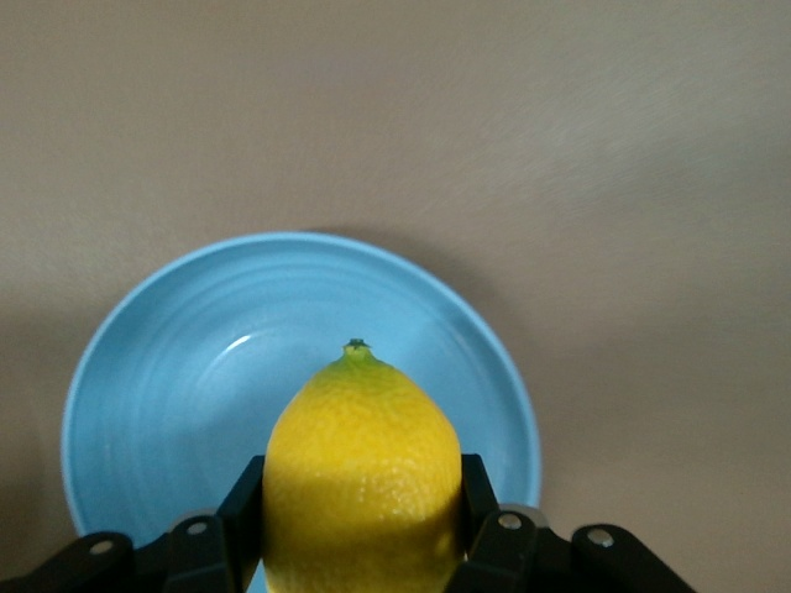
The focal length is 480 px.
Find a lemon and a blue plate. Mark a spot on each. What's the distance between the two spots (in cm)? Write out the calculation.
Lemon: pixel (363, 463), depth ≈ 12.1 cm
Blue plate: pixel (188, 376), depth ≈ 20.6 cm
Gap across the image ≈ 8.3 cm
Depth gap = 20.6 − 12.1 = 8.5 cm
Total distance = √(gap across the image² + depth gap²) = √(8.3² + 8.5²) = 11.9 cm
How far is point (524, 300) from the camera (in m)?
0.208
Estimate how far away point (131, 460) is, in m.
0.206
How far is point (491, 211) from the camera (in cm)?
20.3
